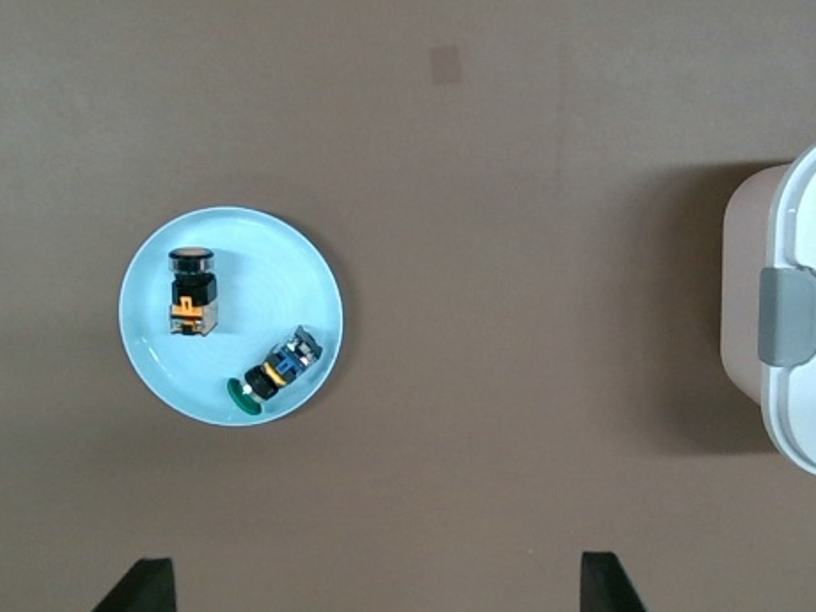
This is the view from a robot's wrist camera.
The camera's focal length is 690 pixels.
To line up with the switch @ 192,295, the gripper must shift left.
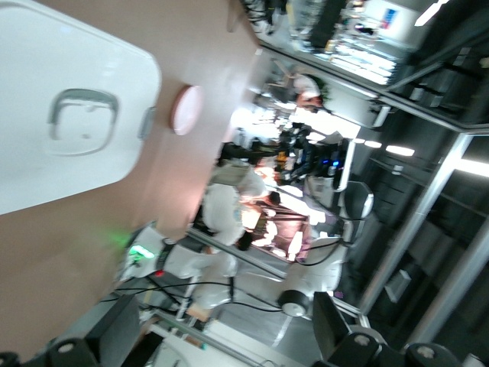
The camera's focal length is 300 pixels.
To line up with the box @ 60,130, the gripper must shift left.
